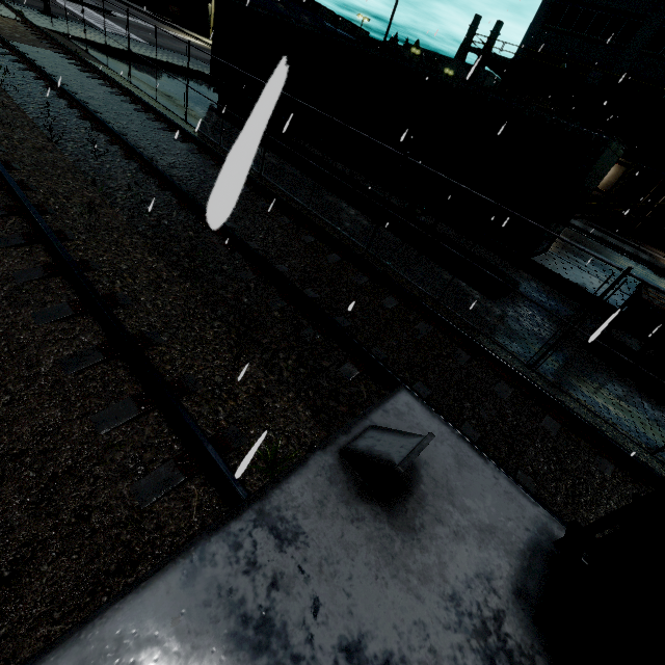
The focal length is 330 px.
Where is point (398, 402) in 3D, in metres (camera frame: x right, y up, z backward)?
(0.40, -0.43, -2.03)

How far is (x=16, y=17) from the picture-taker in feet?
45.4

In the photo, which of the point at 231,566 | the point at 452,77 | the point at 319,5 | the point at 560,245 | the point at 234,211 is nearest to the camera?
the point at 231,566

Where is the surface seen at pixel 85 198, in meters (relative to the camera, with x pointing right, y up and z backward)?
(-4.08, 2.21, -5.50)

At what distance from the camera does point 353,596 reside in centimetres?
120

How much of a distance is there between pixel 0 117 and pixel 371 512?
32.8 feet

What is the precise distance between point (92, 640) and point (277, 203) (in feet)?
25.5

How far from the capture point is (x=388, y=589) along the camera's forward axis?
1.26m

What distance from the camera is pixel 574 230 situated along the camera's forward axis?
21.5 m

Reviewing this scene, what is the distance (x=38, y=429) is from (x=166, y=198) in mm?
4930

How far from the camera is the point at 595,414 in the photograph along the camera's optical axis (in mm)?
5516

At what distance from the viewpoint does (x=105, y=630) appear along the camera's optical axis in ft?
3.13

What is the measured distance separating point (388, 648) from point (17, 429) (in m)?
3.05

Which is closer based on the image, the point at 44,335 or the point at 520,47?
the point at 44,335

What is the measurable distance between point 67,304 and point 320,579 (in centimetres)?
387

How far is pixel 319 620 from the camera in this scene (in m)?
1.12

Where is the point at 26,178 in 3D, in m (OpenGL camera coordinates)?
(-4.83, 2.44, -5.25)

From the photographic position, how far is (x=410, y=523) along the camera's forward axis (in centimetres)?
148

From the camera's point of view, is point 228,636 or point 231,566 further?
point 231,566

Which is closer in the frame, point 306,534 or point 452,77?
point 306,534

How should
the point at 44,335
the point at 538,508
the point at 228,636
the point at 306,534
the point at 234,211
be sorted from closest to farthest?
the point at 228,636
the point at 306,534
the point at 538,508
the point at 44,335
the point at 234,211

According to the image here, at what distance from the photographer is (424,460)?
176 centimetres

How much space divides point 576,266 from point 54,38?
2200 centimetres
